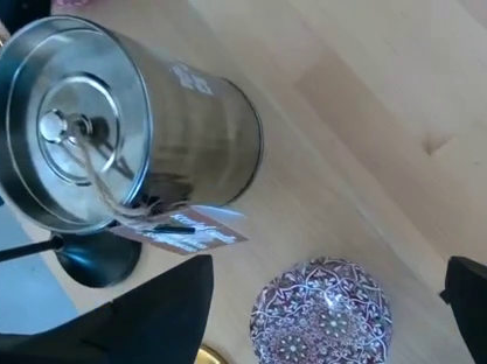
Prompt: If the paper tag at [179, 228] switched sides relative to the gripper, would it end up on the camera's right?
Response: yes

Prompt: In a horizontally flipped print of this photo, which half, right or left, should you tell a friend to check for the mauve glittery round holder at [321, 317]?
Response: left

